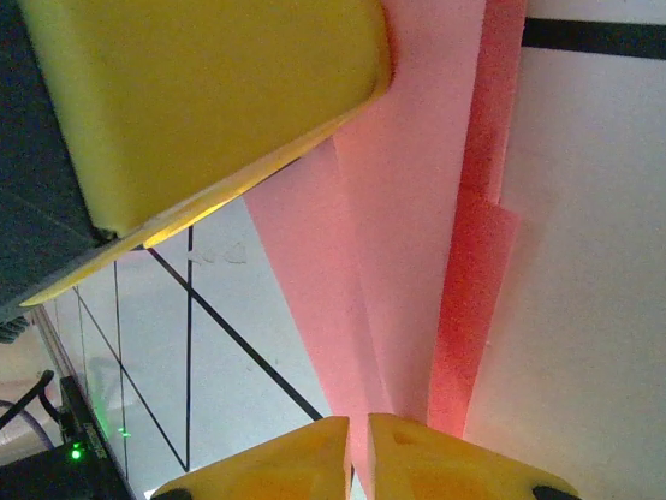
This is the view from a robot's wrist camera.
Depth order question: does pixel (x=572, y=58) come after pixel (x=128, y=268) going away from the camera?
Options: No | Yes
No
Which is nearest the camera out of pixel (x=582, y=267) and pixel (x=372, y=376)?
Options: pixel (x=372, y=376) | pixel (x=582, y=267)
pixel (x=582, y=267)
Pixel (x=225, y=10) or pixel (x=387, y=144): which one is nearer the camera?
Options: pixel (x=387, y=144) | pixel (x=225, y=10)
pixel (x=225, y=10)
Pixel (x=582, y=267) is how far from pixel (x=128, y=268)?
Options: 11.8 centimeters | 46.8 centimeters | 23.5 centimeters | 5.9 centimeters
23.5 centimeters
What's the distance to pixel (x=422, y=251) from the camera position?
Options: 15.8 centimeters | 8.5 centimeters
8.5 centimeters
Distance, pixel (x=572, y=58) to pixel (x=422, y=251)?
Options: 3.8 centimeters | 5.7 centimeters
3.8 centimeters
